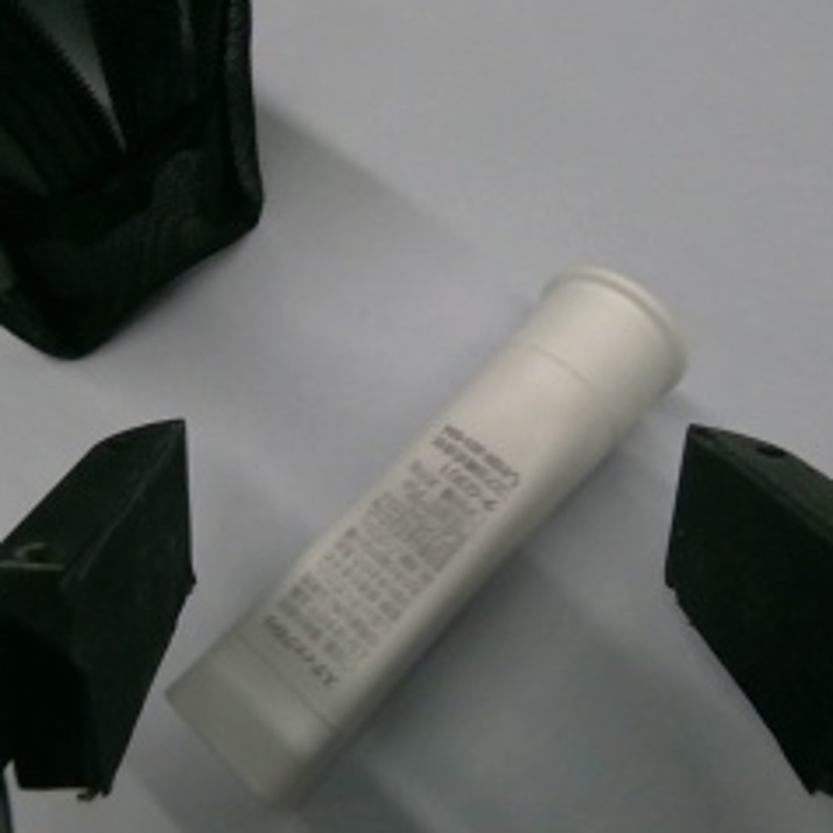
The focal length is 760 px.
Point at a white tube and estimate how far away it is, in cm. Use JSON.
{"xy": [432, 551], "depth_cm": 10.0}
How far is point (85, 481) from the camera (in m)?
0.078
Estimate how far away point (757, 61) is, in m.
0.181
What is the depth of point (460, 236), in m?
0.156
